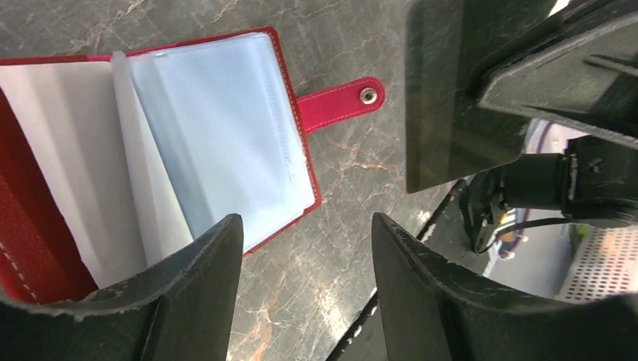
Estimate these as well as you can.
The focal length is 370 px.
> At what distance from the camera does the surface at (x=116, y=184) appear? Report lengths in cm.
13.7 cm.
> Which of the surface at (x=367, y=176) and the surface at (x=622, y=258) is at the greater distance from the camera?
The surface at (x=622, y=258).
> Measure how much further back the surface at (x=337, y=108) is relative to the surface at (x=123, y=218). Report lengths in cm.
8.5 cm.
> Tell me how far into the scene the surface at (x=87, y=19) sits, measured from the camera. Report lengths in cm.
13.6 cm.
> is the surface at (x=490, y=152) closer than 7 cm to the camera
No.
